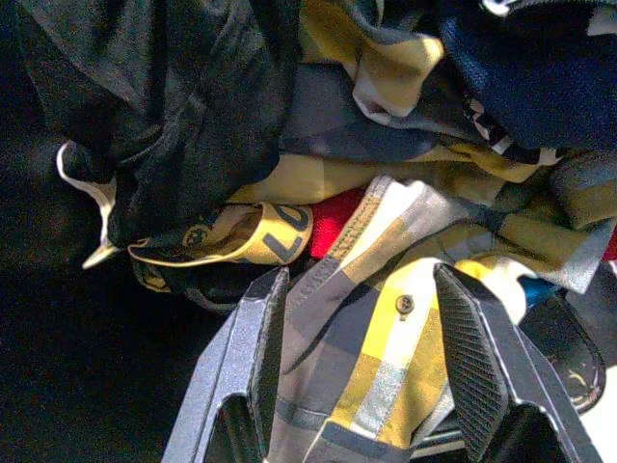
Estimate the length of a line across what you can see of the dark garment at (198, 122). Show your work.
Real span ≈ 8.4 cm
Endpoints: (48, 122), (281, 122)
Apparent span = 281 − 48 = 233 px
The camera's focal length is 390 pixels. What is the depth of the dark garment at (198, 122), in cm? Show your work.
Distance from the camera = focal length × real span ÷ apparent span = 390 × 8.4 ÷ 233 = 14.1 cm
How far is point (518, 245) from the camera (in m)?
0.20
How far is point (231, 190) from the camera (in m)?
0.17
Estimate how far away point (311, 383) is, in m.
0.19
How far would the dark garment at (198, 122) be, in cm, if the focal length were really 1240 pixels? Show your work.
Distance from the camera = focal length × real span ÷ apparent span = 1240 × 8.4 ÷ 233 = 44.7 cm
